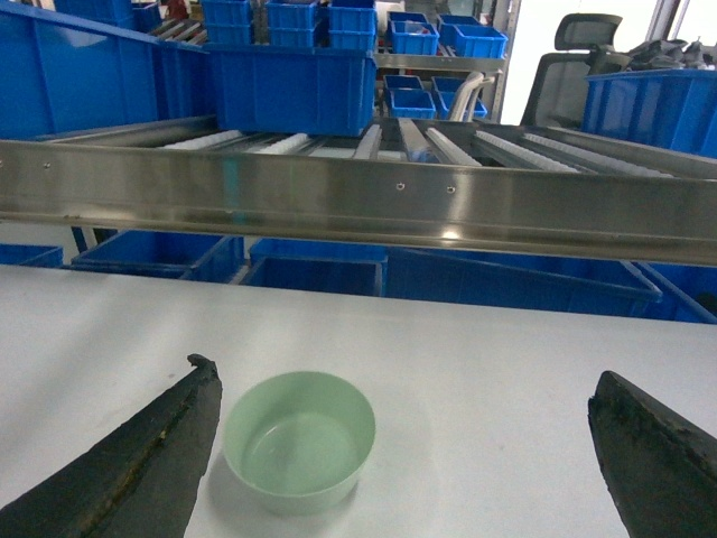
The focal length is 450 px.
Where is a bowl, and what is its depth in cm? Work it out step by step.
Location: (299, 441)
Opposite edges: (254, 489), (351, 383)
Apparent span = √((351 - 254)² + (489 - 383)²) = 144 px
Physical span ≈ 11.4 cm
Depth = focal length · physical span / apparent span = 450 · 11.4 / 144 = 35.6 cm
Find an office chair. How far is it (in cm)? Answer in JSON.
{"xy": [566, 62], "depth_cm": 187.0}
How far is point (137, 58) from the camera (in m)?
0.830
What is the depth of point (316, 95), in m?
0.948
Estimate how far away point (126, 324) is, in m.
0.522
